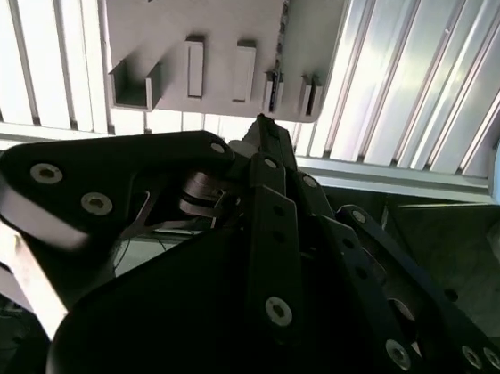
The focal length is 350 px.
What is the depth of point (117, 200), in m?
0.077
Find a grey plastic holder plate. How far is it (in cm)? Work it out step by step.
Position in the image: (192, 21)
Endpoints: (105, 37), (336, 37)
Apparent size = 336 − 105 = 231 px
True size ≈ 21.2 cm
Distance = focal length × true size / apparent size = 350 × 21.2 / 231 = 32.1 cm
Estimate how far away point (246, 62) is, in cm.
32.4
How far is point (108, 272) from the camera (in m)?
0.075
